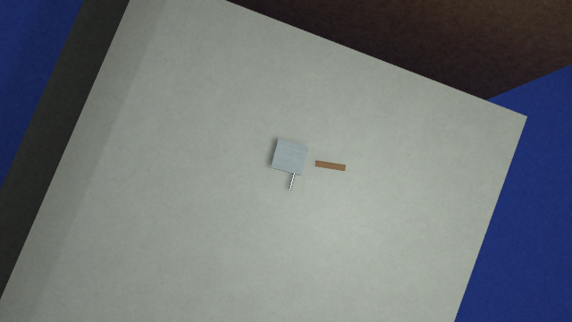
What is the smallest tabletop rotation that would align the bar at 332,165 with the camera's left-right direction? About 9°
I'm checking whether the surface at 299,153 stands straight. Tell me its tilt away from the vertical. About 90°
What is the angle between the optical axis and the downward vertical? About 4°
